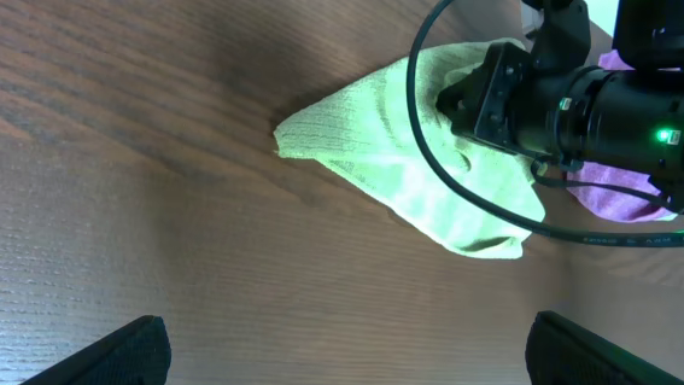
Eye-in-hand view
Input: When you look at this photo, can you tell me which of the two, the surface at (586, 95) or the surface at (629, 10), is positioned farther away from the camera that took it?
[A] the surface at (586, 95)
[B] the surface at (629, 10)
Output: [A] the surface at (586, 95)
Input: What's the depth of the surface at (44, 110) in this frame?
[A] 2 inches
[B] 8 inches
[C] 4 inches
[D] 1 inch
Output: [B] 8 inches
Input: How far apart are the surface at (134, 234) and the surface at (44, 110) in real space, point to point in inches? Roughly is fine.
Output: 3 inches.
